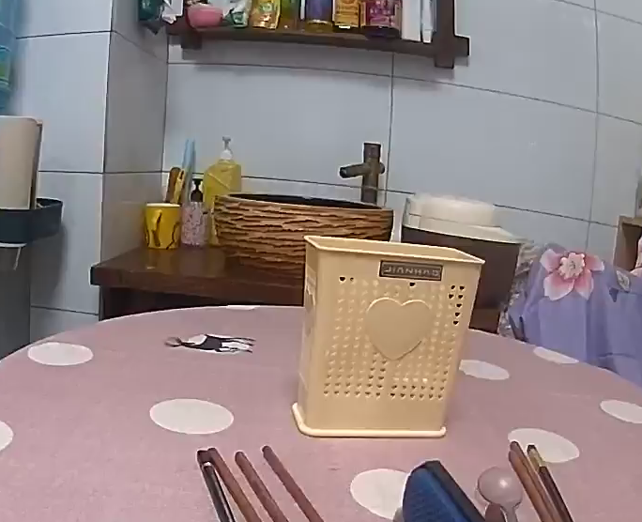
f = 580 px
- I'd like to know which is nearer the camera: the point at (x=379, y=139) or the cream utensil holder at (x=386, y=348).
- That's the cream utensil holder at (x=386, y=348).
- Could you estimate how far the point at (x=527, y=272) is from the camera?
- About 1.15 m from the camera.
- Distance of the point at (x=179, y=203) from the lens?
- Estimated at 1.44 m.
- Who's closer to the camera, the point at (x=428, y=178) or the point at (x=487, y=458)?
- The point at (x=487, y=458) is nearer.
